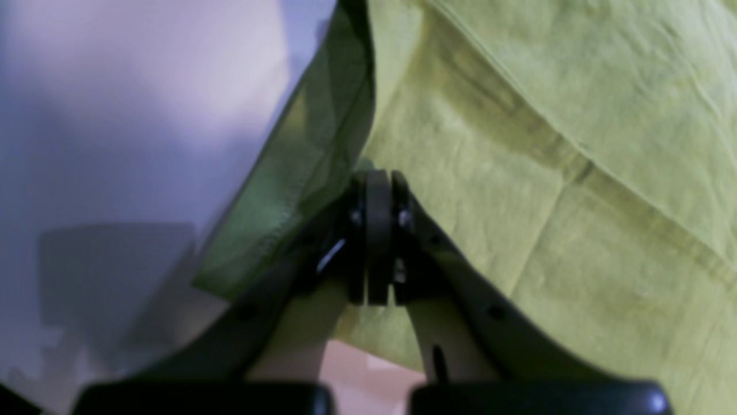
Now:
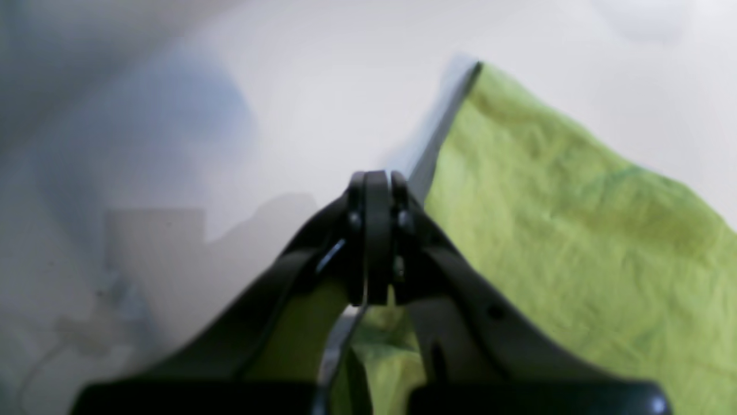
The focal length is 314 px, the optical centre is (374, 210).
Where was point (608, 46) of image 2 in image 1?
out of view
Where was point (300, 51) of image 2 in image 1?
out of view
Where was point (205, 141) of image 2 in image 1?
out of view
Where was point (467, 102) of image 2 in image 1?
out of view
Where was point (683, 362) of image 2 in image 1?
out of view
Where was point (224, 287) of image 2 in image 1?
out of view
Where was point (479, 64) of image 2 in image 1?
out of view
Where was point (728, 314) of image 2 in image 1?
out of view
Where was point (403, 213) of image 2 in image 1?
on the gripper
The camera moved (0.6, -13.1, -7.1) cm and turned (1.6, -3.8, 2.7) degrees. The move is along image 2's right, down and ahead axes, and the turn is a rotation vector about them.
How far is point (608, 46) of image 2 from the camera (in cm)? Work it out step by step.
Same point in image 1: out of view, so can't triangulate
Depth ≈ 19.4 cm
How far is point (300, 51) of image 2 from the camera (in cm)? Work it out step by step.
Same point in image 1: out of view, so can't triangulate
Depth ≈ 18.2 cm
